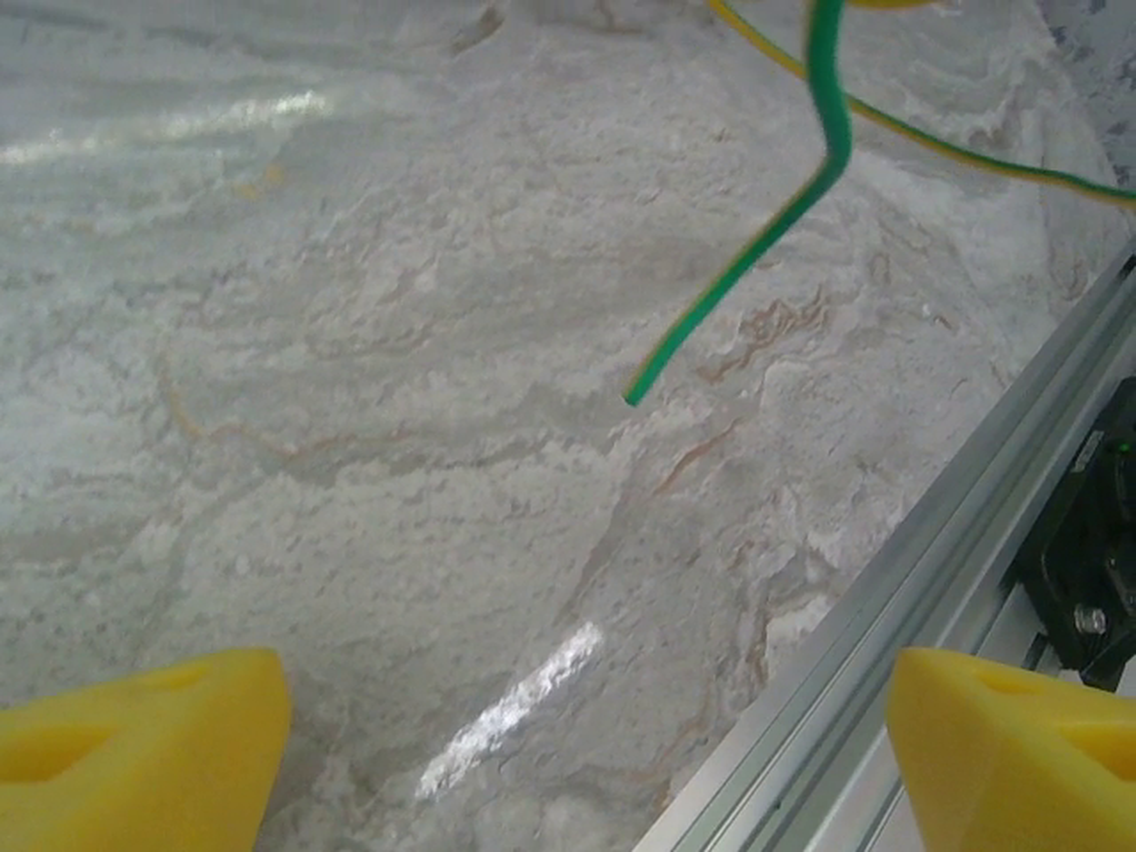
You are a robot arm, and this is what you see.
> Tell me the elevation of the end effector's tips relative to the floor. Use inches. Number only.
2.4
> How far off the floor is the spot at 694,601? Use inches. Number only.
0.0
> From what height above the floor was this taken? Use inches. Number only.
5.6
